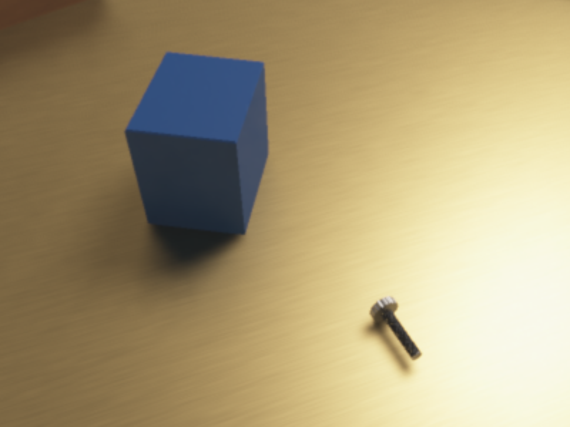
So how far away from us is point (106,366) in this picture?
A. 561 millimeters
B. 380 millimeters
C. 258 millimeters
C

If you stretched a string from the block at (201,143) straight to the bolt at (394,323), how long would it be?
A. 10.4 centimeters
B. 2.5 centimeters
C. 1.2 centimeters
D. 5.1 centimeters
A

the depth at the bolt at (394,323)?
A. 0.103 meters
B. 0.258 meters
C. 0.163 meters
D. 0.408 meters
B

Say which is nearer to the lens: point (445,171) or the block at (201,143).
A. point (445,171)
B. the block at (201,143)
B

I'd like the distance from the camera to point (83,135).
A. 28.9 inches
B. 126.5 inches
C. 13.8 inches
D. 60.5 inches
C

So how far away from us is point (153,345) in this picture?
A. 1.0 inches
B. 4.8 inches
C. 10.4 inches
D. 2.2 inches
C

